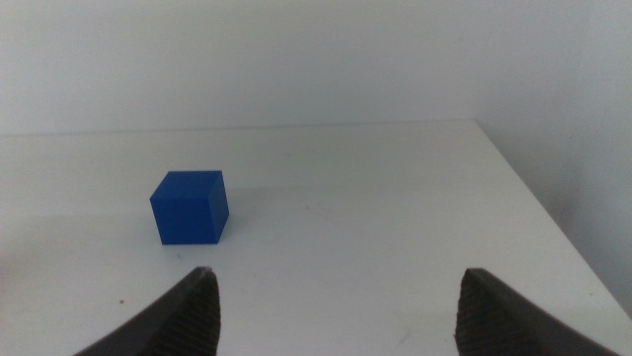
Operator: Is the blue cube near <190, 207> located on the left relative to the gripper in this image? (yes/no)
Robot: yes
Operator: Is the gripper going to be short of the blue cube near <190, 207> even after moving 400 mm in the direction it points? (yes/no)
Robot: no
